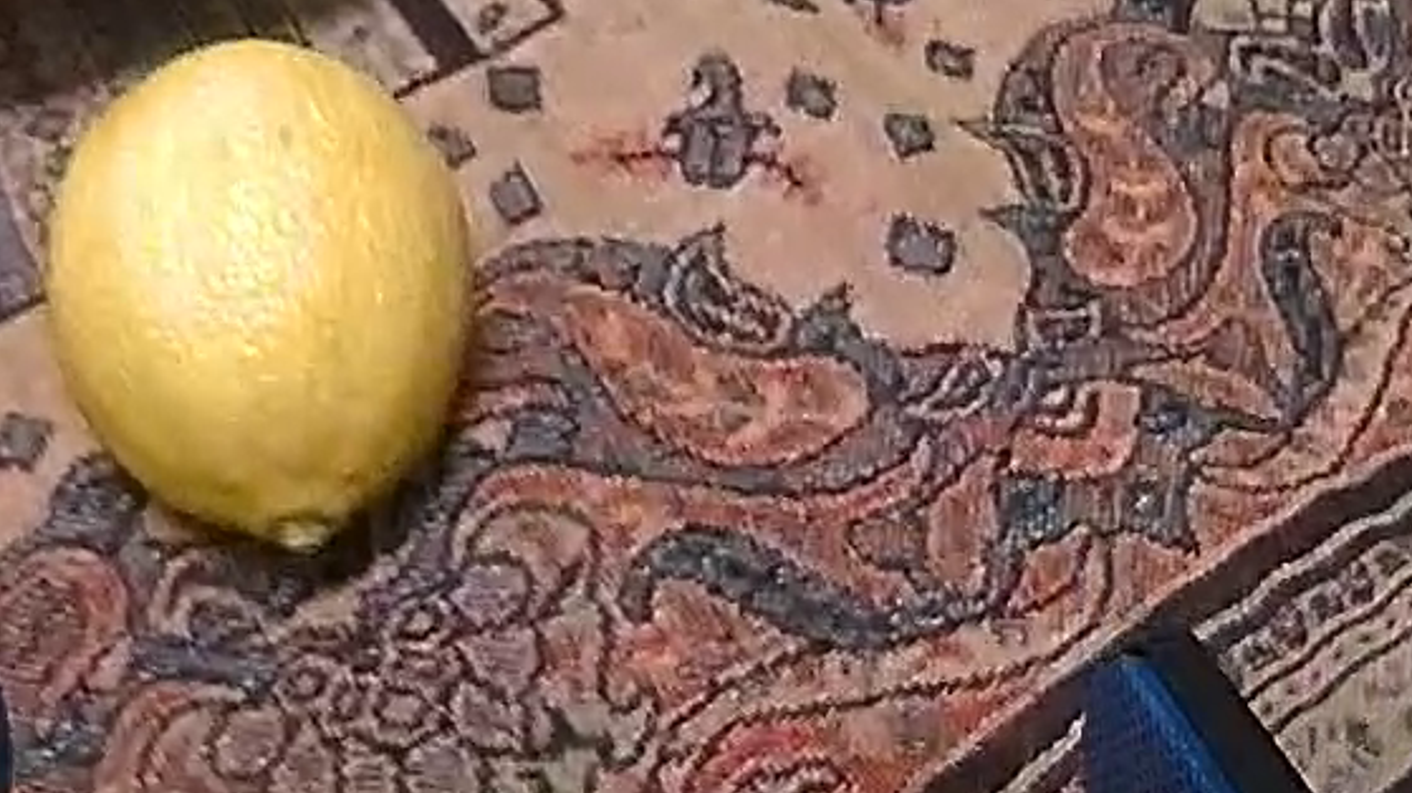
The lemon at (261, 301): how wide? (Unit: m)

Around 0.052 m

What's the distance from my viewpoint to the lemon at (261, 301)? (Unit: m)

Around 0.172 m

